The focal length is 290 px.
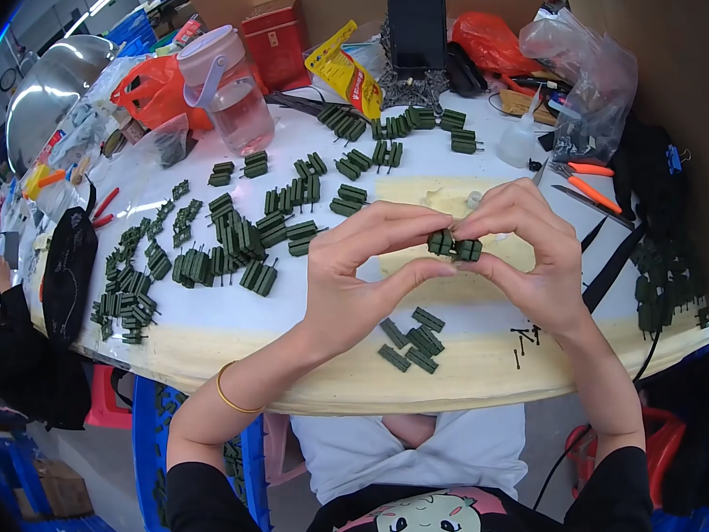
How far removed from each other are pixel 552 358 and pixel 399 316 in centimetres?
16.9

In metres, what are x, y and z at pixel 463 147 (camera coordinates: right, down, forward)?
(0.137, -0.154, 0.335)

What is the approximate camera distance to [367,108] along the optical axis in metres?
0.364

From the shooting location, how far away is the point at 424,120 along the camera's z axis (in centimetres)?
34.8

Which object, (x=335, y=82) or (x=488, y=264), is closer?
(x=488, y=264)

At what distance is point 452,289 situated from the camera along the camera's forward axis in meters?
0.278

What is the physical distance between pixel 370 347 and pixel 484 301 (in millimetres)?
122

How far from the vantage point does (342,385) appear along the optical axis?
0.262 meters

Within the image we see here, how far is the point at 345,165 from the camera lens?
0.341m

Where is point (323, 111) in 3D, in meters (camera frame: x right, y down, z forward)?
(-0.051, -0.227, 0.386)

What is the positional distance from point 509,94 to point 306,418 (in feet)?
2.152

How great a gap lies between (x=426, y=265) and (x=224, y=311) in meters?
0.242

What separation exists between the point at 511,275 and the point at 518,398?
15.5 centimetres

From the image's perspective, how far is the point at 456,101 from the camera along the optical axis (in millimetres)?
386

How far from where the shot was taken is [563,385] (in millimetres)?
226

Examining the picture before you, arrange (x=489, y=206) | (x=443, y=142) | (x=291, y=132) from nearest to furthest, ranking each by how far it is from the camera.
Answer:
(x=489, y=206)
(x=443, y=142)
(x=291, y=132)

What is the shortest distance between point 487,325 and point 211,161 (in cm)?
45.4

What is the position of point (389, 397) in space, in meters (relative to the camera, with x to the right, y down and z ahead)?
(0.031, 0.124, 0.254)

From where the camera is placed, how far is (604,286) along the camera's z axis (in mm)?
250

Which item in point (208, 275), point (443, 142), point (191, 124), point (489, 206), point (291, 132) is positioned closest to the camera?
point (489, 206)

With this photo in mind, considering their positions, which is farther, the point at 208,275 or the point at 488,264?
the point at 208,275

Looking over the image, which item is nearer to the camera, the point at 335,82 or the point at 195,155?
the point at 335,82

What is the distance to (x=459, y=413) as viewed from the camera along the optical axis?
1.467 feet
